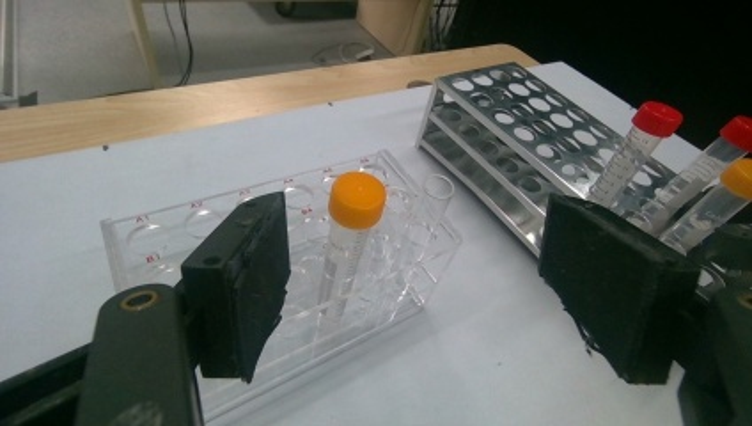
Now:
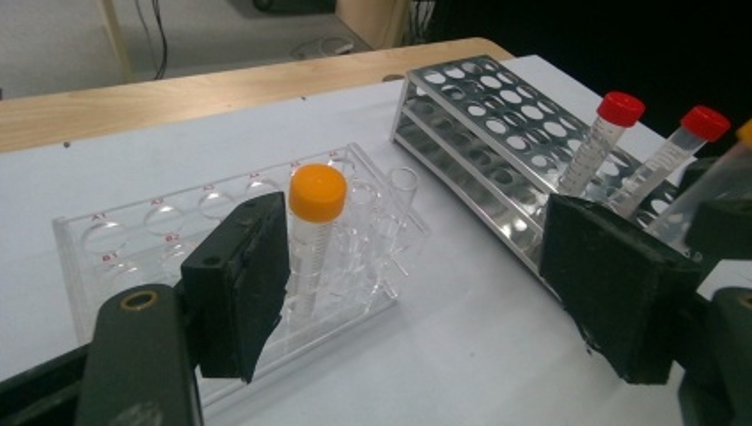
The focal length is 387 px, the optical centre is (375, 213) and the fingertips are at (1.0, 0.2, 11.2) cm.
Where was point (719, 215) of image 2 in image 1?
out of view
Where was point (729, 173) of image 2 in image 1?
out of view
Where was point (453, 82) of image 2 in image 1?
[481, 89]
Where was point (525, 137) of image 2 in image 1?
[555, 146]
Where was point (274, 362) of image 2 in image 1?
[302, 366]
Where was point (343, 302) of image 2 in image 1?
[371, 308]
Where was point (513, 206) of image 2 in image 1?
[540, 214]
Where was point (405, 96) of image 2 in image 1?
[432, 103]
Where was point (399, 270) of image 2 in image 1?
[428, 277]
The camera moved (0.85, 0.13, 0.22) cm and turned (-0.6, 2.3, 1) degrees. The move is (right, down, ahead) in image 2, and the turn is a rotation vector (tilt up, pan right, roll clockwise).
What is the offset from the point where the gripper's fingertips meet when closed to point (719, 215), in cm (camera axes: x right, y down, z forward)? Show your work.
Match in image 1: out of view, so can't triangulate
Depth ≈ 13.0 cm
Right of the camera = (x − centre x) × depth / focal length = (719 − 375) × 13.0 / 387 = 11.6 cm
Down from the camera = (y − centre y) × depth / focal length = (215 − 213) × 13.0 / 387 = 0.1 cm
Offset = (right, down, depth) − fingertips = (11.6, 0.1, 13.0) − (1.0, 0.2, 11.2) = (10.6, -0.1, 1.8) cm
If I closed now, would that point be between the fingertips? no
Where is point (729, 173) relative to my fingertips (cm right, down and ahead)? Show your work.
Match in image 1: out of view, so can't triangulate
Depth ≈ 13.5 cm
Right of the camera ≈ 12.5 cm
Down from the camera ≈ -1.4 cm
Offset = (right, down, depth) − fingertips = (12.5, -1.4, 13.5) − (1.0, 0.2, 11.2) = (11.5, -1.6, 2.3) cm
If I closed now, would that point be between the fingertips? no
